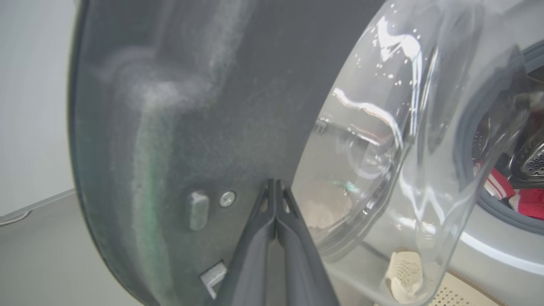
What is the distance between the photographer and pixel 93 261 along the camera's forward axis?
0.54 m

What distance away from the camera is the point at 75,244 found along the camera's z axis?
1.868 ft

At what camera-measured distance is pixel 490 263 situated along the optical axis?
1.372ft

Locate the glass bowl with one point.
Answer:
[382, 148]
